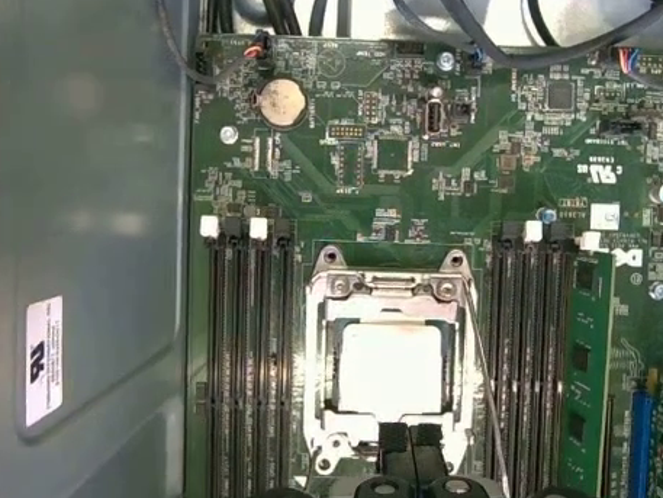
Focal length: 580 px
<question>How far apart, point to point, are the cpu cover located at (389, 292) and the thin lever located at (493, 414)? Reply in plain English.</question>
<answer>Estimated: 7.2cm.</answer>
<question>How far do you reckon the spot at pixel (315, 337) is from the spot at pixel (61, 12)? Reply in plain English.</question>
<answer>~15.9cm</answer>
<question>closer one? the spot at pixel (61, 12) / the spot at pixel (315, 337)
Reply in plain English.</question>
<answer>The spot at pixel (61, 12) is nearer the lens.</answer>
